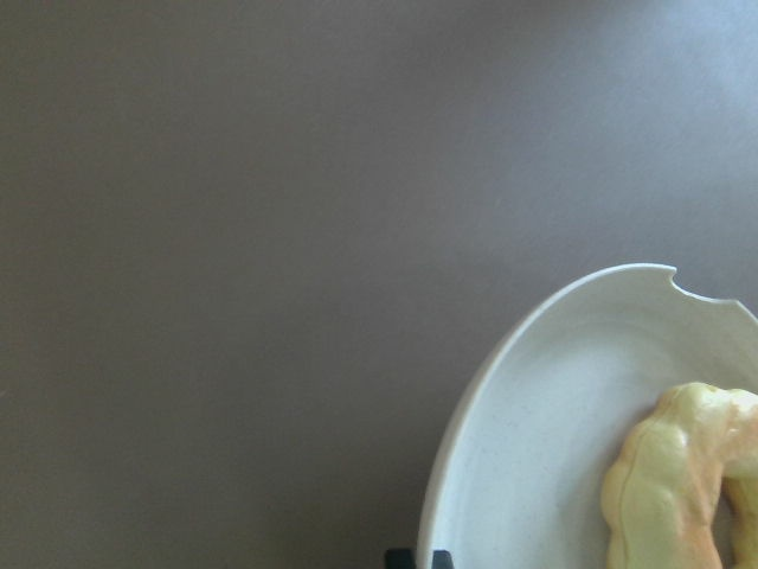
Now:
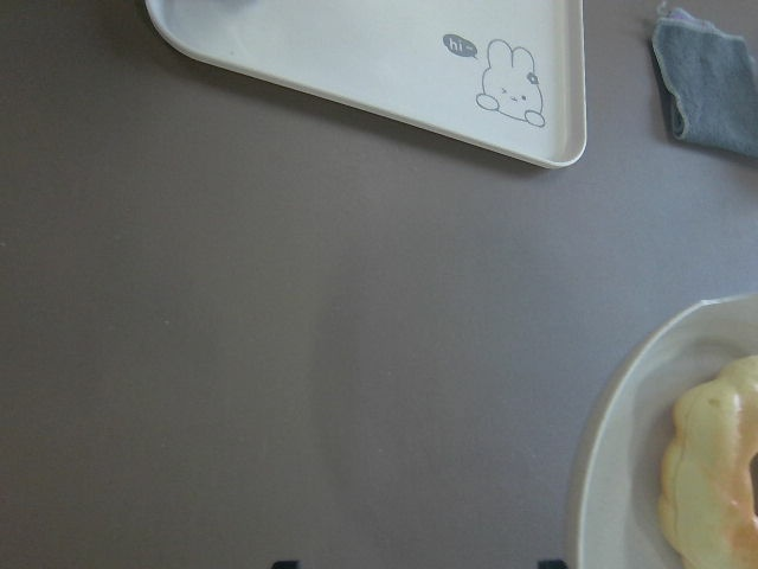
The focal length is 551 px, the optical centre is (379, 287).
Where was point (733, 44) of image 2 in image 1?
out of view
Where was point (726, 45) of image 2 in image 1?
out of view
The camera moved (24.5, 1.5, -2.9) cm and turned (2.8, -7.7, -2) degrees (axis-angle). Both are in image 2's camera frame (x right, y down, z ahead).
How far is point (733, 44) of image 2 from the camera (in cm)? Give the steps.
Match in image 1: out of view, so can't triangulate
Depth ≈ 53.4 cm
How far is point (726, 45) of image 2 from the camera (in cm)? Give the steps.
Match in image 1: out of view, so can't triangulate
Depth ≈ 53.2 cm
